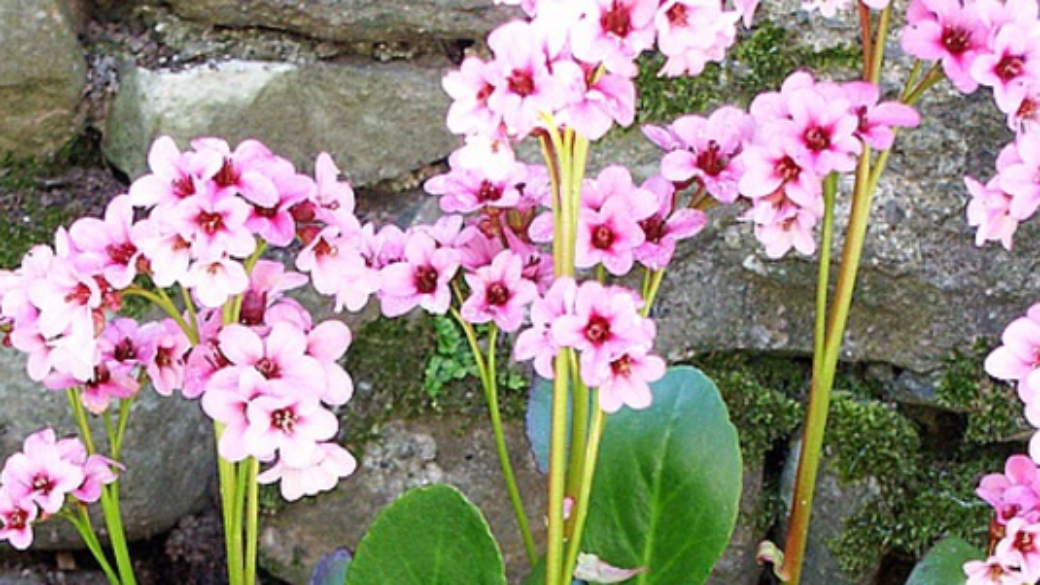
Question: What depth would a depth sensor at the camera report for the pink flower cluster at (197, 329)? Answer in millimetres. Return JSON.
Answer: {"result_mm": 801}

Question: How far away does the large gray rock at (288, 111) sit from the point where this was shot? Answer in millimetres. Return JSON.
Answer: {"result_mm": 1093}

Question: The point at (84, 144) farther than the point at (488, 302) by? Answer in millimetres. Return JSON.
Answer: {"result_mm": 327}

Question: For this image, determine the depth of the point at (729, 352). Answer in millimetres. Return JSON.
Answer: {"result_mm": 1113}

